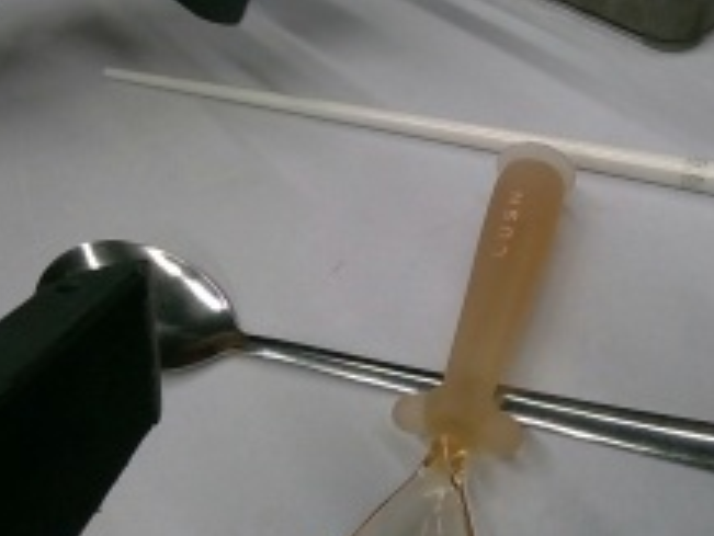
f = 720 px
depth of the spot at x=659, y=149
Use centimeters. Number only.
19.2
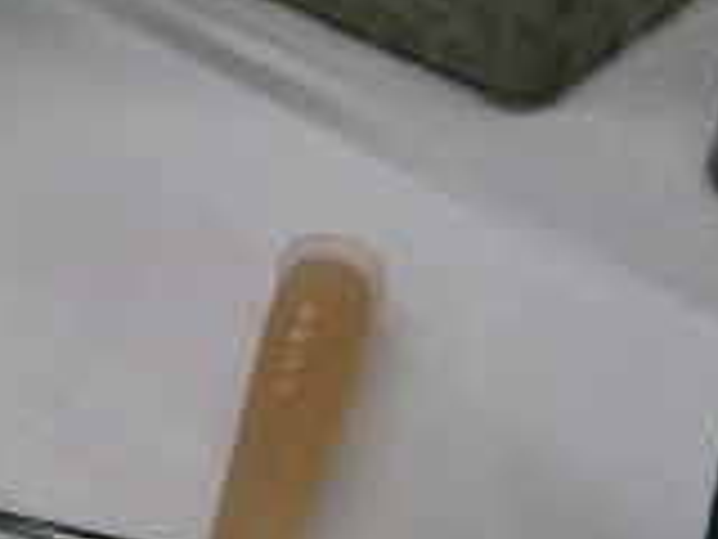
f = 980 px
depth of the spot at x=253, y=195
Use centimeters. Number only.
22.2
